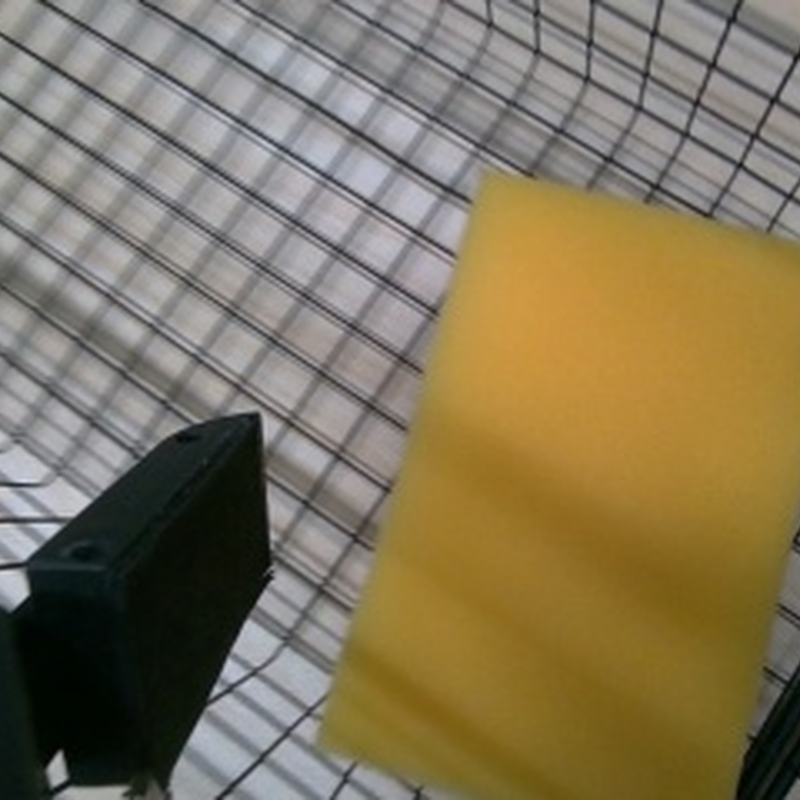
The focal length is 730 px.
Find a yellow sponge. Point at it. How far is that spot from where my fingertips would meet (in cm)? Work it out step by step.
Where the fingertips would meet: pixel (529, 441), depth ≈ 11.2 cm
Yellow sponge: pixel (548, 675), depth ≈ 12.0 cm
Forward = object depth − fingertip depth = 12.0 − 11.2 = 0.8 cm
Right of the fingertips ≈ 0.4 cm
Down from the fingertips ≈ 3.9 cm
Distance = √(forward² + right² + down²) = √(0.8² + 0.4² + 3.9²) = 4.0 cm
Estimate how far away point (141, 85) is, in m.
0.177
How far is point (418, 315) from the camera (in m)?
0.164
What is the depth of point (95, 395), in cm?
16.7
